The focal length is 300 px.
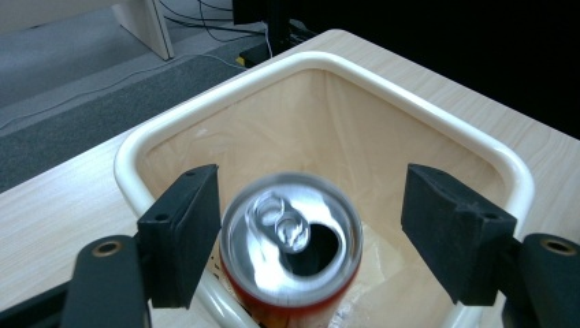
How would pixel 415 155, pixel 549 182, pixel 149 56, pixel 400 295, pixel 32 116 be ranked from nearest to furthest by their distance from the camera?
pixel 415 155 → pixel 400 295 → pixel 549 182 → pixel 32 116 → pixel 149 56

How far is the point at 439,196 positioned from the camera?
0.262 feet

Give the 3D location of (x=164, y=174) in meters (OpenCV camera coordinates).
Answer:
(-0.069, 0.005, 0.164)

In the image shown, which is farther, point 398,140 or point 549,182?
point 549,182

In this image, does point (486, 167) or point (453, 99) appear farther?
point (453, 99)

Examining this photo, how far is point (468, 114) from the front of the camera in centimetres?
39.5

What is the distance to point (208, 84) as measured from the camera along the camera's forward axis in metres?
1.436

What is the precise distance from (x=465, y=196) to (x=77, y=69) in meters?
1.847

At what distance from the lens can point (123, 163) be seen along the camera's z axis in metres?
0.129

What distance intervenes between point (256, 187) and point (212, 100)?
69mm

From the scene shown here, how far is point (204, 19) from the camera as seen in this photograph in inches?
71.86

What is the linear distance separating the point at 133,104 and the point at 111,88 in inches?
7.04

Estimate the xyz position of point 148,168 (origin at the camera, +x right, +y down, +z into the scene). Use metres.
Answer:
(-0.071, 0.002, 0.149)

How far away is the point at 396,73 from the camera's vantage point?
1.472 ft

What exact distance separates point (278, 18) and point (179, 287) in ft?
4.893

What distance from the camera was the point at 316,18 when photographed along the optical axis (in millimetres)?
1331

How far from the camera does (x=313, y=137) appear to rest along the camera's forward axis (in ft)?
0.795
